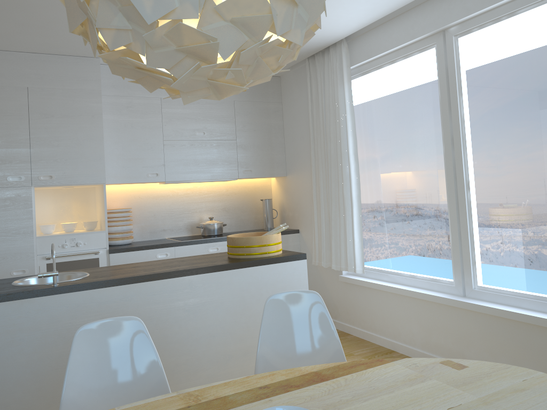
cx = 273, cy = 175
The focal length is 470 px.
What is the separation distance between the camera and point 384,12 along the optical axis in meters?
3.66

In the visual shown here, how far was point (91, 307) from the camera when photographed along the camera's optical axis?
250 cm

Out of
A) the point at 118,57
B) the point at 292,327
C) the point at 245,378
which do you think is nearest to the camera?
the point at 118,57

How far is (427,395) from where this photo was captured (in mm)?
1412

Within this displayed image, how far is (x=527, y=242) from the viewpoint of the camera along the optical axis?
2.95 meters

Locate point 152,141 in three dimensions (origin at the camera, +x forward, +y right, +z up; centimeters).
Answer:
(471, -121, 34)

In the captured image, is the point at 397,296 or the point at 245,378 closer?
the point at 245,378

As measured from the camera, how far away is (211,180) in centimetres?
500

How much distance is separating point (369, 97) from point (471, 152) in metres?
1.20

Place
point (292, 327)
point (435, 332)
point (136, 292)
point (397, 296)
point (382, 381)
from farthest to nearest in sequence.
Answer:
1. point (397, 296)
2. point (435, 332)
3. point (136, 292)
4. point (292, 327)
5. point (382, 381)

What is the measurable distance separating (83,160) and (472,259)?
330 cm

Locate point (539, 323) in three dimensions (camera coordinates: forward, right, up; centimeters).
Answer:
(275, 155, -86)

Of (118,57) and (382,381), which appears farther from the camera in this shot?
(382,381)

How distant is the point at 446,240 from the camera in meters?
3.51

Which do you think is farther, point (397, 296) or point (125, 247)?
point (125, 247)

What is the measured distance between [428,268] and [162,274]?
2094 mm

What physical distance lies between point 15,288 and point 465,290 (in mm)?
2846

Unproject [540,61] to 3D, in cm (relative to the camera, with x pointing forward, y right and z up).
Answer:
(283, 160, 68)

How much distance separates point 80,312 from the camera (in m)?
2.47

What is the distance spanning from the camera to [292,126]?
207 inches

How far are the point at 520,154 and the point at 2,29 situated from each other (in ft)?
12.2

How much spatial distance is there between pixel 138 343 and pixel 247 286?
1.08m

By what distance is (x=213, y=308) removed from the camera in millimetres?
2811
